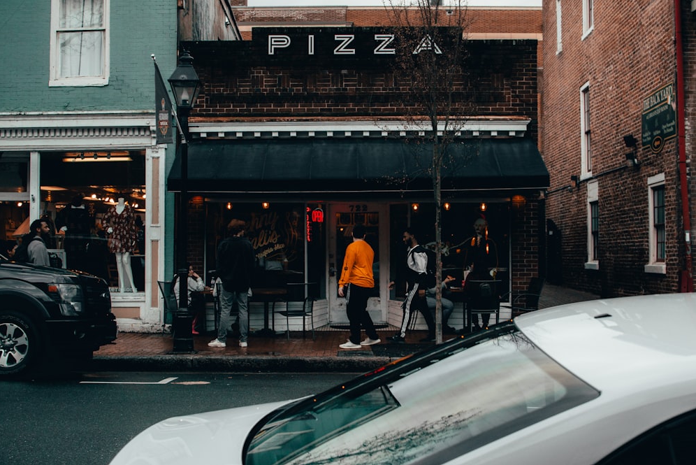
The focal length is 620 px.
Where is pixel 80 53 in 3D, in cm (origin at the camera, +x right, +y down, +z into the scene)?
(-538, -359, 1243)

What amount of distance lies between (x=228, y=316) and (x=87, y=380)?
9.16 feet

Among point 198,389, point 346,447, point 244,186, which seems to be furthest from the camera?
point 244,186

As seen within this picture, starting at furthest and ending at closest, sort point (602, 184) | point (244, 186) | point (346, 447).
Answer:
point (602, 184) → point (244, 186) → point (346, 447)

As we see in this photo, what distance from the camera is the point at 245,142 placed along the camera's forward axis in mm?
12170

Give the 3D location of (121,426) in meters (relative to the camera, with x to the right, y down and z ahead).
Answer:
(-2.09, 1.80, 5.72)

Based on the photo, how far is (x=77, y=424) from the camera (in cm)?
578

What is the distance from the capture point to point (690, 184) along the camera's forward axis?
40.5 ft

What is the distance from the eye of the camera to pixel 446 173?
1116 centimetres

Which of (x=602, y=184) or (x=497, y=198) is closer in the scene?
(x=497, y=198)

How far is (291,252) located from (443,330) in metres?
3.29

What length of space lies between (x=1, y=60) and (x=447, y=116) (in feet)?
29.9

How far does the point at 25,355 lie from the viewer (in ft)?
25.7

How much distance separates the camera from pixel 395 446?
6.14ft

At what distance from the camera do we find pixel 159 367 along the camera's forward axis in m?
8.99

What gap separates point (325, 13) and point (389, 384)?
1310 inches

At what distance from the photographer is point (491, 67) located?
39.9ft

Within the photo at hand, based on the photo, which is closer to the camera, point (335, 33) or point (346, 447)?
point (346, 447)

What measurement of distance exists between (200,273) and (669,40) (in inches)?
421

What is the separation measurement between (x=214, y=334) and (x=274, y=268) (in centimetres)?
169

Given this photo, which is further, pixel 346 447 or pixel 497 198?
pixel 497 198

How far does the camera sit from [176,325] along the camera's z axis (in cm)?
959

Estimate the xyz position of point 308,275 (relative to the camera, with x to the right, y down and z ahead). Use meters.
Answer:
(-0.78, 0.84, 12.19)
